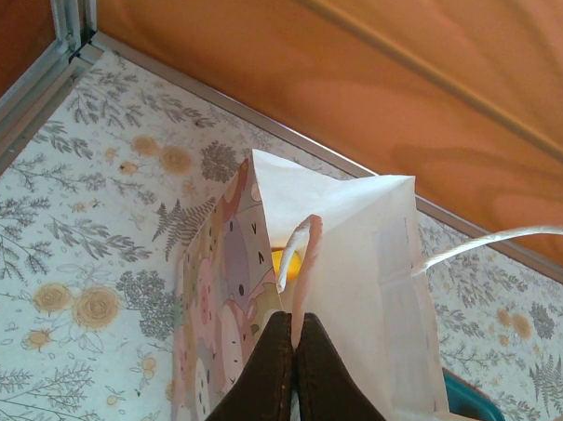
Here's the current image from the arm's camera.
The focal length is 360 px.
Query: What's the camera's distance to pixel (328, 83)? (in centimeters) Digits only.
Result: 49.8
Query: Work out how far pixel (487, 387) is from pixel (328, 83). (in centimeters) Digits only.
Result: 49.1
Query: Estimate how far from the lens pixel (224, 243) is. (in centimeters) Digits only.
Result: 23.6
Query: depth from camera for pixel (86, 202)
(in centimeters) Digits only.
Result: 39.9
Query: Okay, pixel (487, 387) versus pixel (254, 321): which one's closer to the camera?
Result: pixel (254, 321)
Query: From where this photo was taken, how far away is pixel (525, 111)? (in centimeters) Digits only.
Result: 46.0
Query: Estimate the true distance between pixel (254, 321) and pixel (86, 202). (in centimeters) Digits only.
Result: 31.1
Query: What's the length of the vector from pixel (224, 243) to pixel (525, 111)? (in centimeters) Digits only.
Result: 44.4
